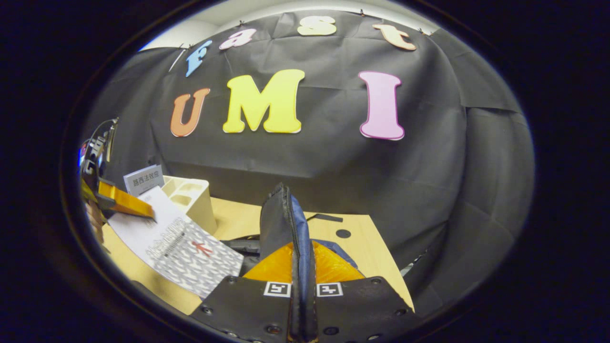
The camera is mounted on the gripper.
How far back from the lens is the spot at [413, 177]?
19.6 in
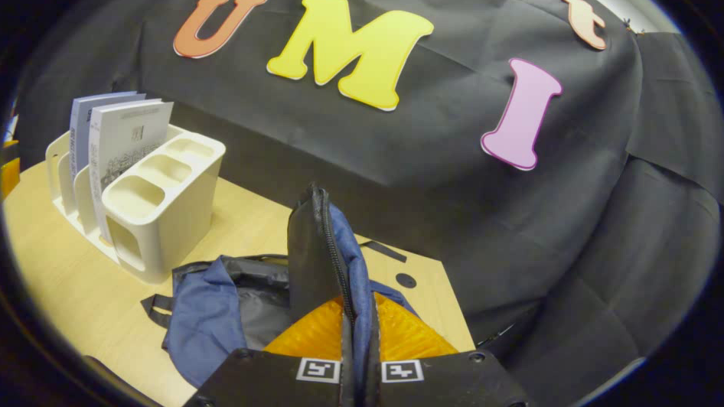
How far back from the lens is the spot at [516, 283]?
24.6 in
